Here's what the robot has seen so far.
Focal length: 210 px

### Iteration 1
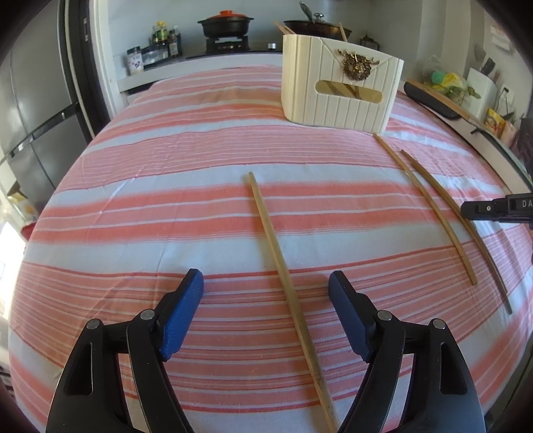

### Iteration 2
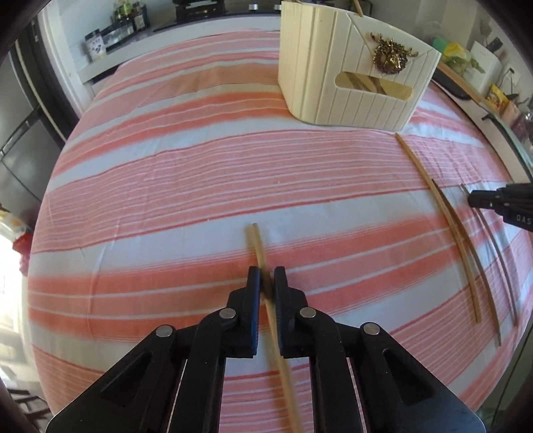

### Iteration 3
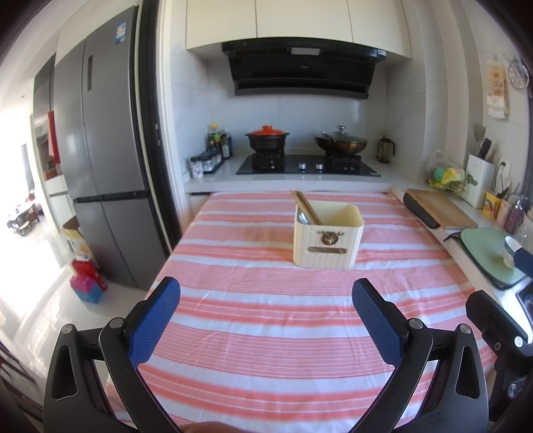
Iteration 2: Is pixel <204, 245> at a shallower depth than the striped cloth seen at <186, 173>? yes
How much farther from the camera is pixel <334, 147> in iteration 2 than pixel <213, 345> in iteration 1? 3.3 inches
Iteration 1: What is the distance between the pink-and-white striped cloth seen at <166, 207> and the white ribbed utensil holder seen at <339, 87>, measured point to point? about 9.4 inches
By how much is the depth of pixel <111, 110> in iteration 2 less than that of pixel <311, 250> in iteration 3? 10.0 inches
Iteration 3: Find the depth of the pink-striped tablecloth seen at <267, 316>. about 15.0 inches
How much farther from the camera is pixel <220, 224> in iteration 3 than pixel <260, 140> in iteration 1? 18.6 inches
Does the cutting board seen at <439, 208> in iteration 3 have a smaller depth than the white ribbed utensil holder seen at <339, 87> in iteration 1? no
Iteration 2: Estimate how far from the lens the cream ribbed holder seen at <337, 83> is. about 5.9 inches
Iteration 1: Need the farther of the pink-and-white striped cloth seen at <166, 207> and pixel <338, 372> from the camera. the pink-and-white striped cloth seen at <166, 207>
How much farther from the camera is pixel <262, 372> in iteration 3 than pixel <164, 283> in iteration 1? 6.3 inches
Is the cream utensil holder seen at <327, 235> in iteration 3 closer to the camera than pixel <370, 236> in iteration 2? no
